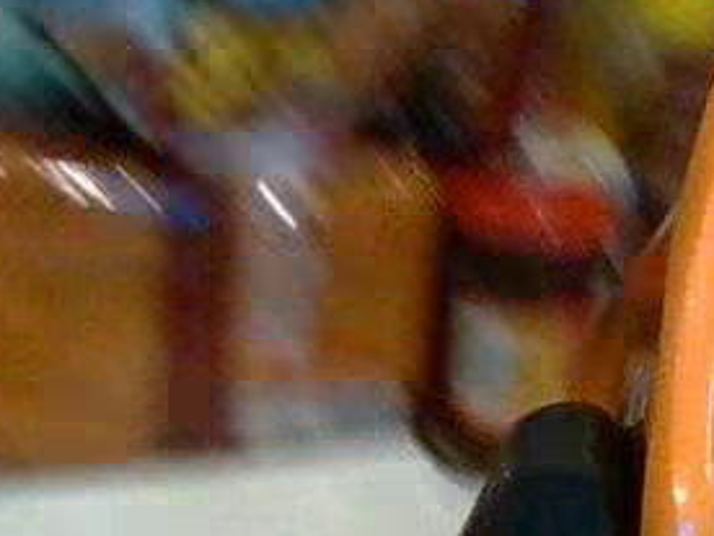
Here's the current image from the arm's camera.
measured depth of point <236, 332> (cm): 37.3
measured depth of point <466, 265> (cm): 36.5
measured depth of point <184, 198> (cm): 35.5
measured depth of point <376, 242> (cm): 37.5
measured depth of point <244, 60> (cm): 35.2
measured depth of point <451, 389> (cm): 38.3
